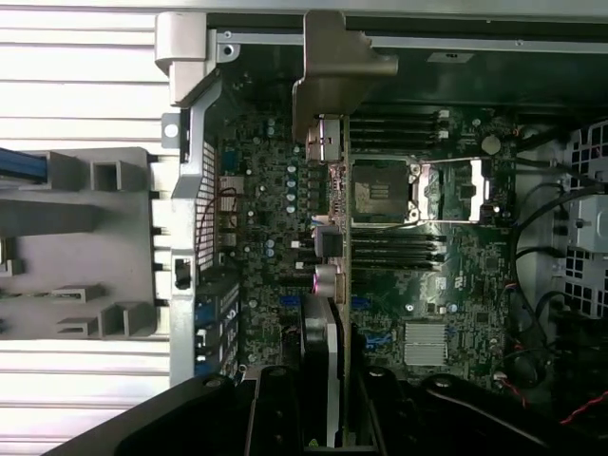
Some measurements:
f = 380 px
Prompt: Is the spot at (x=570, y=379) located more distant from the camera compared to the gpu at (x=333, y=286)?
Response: Yes.

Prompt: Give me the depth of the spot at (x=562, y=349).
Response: Close to 34.3 cm.

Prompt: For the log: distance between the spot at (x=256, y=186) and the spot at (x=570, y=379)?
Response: roughly 34.6 cm

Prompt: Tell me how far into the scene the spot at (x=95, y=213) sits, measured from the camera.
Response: I'd say 40.6 cm.

